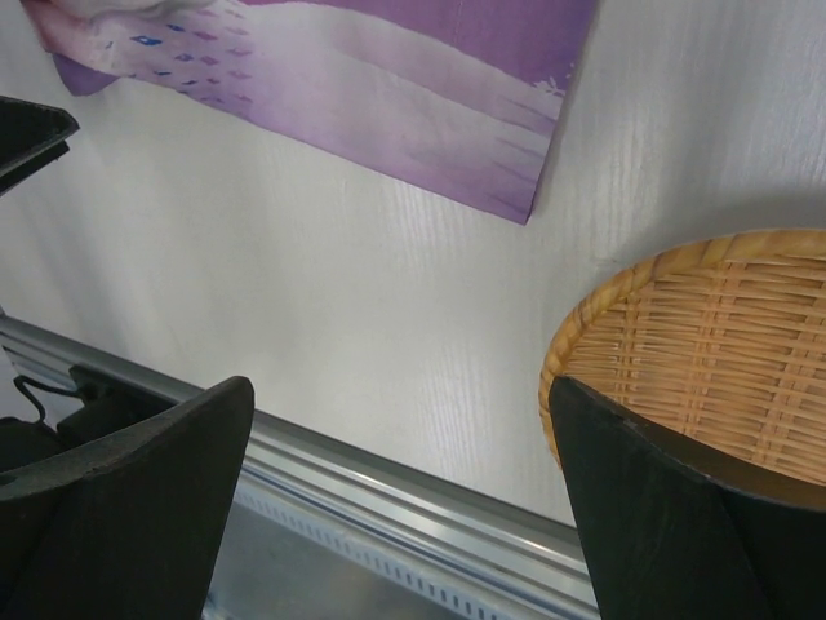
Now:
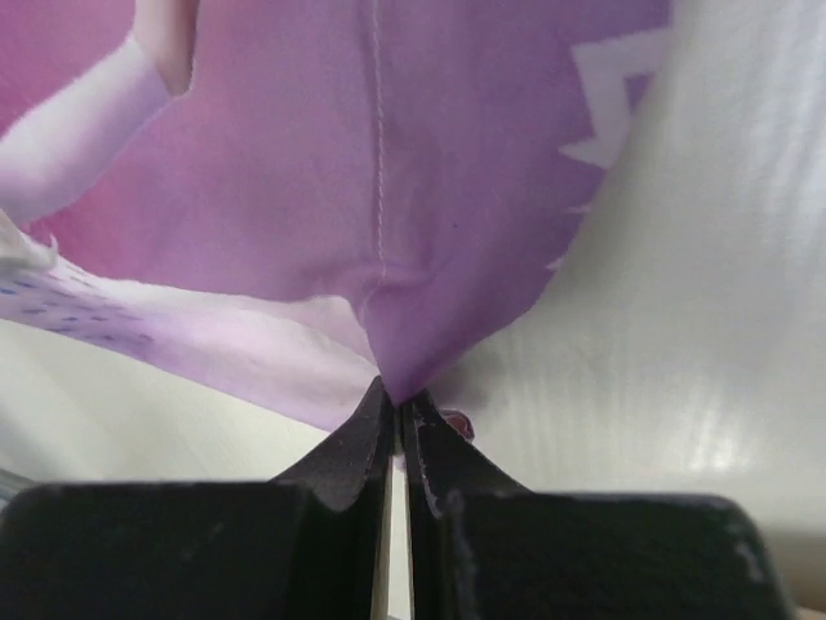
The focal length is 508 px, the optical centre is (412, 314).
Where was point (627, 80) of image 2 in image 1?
out of view
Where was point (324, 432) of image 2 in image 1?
[381, 166]
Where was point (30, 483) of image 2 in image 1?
[87, 347]
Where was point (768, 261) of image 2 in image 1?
out of view
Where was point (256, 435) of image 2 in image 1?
[320, 192]
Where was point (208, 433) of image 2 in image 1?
[278, 202]
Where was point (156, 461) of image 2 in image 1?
[220, 263]
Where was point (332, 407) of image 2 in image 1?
[393, 128]
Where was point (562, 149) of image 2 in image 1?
out of view
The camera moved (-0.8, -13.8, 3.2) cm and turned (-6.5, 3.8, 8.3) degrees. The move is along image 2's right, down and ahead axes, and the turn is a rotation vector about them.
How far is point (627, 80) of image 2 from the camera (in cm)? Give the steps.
Same point in image 1: out of view, so can't triangulate
Depth by eye ≈ 8.0 cm
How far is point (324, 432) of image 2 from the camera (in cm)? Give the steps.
Same point in image 1: (381, 166)
Lens distortion: small
Corrected for the turn = (381, 166) rotated by (6.5, -3.8, -8.3) degrees = (319, 109)
Parallax in y = 109 − 432 = -323 px
Pixels from centre = 109 − 314 = -205 px
Depth = (focal length × move down − pixels from centre × move ahead) / parallax = (508 × (-13.8) − (-205) × 3.2) / (-323) = (-7010.4 − (-656)) / (-323) = -6354.4 / (-323) = 19.7 cm
